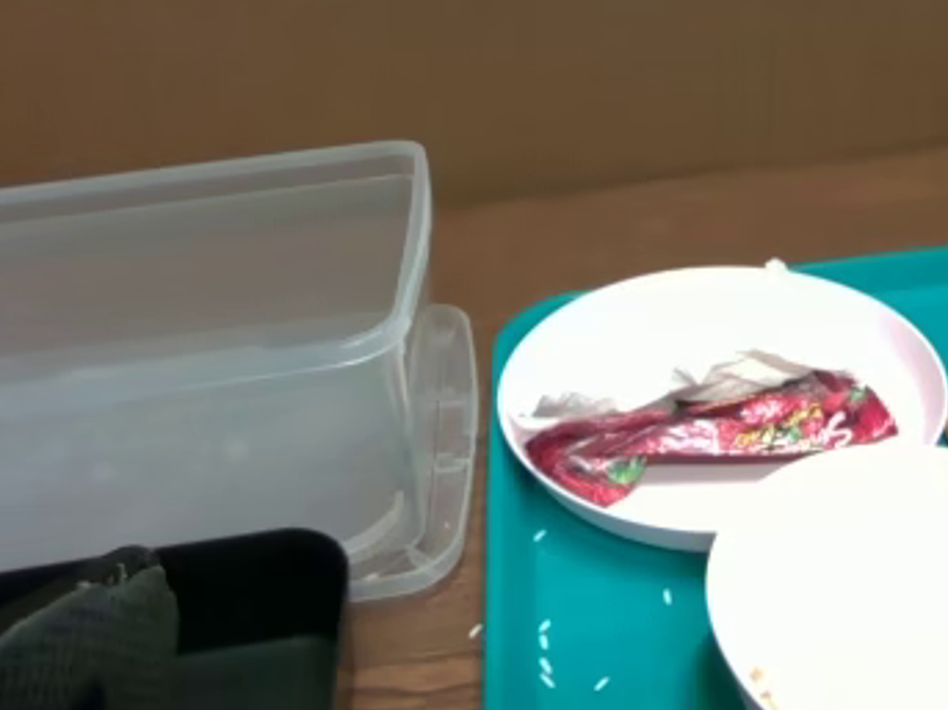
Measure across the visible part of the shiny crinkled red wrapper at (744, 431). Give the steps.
Physical size ~ 13.5 cm
Endpoints: (544, 472), (883, 403)
Size in pixels = sqrt((883 - 544)**2 + (472 - 403)**2) = 346 px
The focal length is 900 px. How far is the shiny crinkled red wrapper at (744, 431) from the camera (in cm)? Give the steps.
Depth = focal length * physical size / size in pixels = 900 * 13.5 / 346 = 35.1 cm
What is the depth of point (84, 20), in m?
0.560
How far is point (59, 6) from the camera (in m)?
0.556
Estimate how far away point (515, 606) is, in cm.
30.3
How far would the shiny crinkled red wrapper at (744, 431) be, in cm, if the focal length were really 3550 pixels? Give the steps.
Depth = focal length * physical size / size in pixels = 3550 * 13.5 / 346 = 138.5 cm
